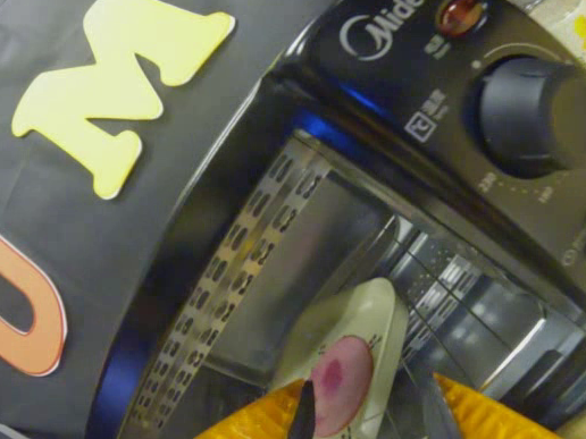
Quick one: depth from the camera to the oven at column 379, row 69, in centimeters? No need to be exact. 8 centimeters
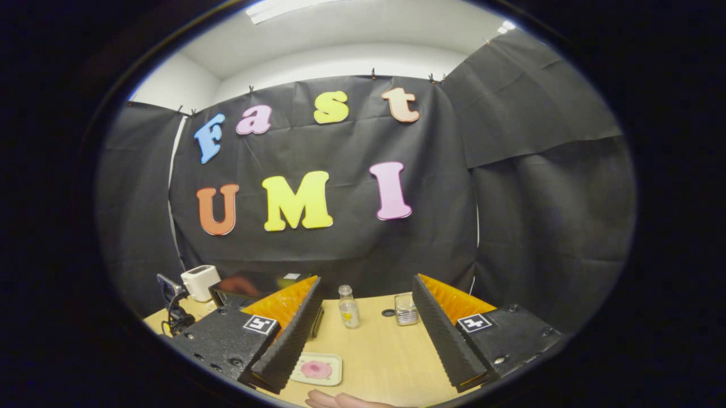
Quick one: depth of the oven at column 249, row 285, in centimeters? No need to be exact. 47 centimeters
